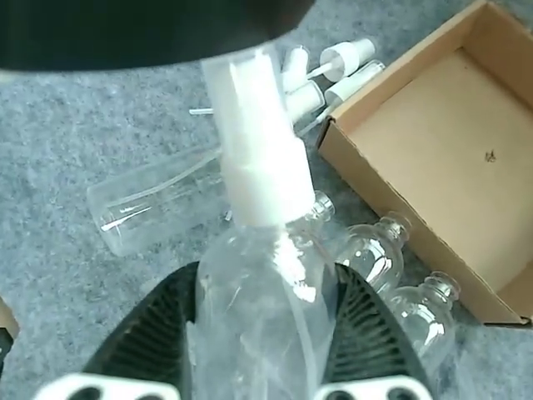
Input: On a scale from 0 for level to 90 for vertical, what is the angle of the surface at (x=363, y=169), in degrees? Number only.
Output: 89
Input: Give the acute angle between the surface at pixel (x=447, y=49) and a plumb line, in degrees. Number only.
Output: 4
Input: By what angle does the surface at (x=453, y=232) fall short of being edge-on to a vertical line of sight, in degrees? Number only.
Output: 89
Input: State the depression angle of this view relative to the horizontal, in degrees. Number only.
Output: 69
